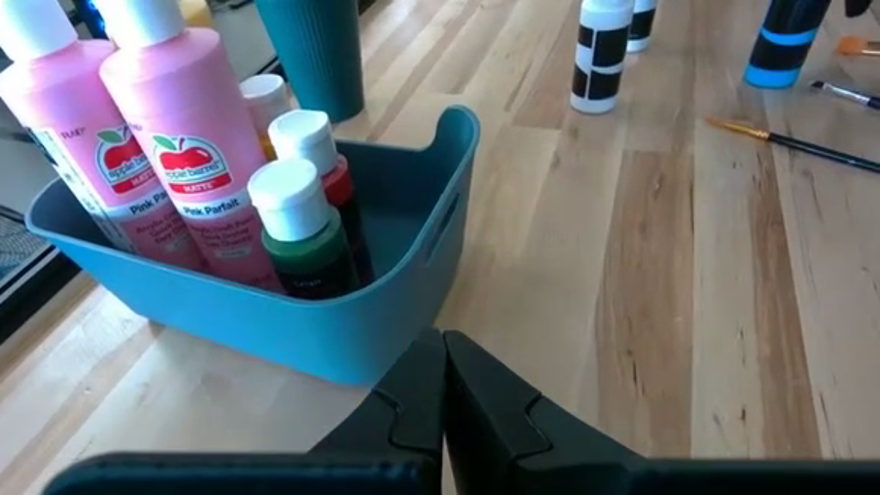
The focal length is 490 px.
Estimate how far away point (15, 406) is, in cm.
25.7
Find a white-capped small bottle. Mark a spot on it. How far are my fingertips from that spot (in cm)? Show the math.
Where the fingertips would meet: pixel (443, 362), depth ≈ 11.0 cm
White-capped small bottle: pixel (609, 47), depth ≈ 33.3 cm
Ahead = object depth - fingertip depth = 33.3 - 11.0 = 22.3 cm
Right of the fingertips ≈ 13.5 cm
Down from the fingertips ≈ -17.6 cm
Total distance = √(ahead² + right² + down²) = √(22.3² + 13.5² + (-17.6)²) = 31.5 cm
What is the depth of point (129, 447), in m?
0.23
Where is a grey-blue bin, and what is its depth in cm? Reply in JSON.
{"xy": [340, 338], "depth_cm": 19.1}
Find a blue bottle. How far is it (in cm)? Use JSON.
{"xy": [780, 70], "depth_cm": 34.9}
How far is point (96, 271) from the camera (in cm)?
23.3
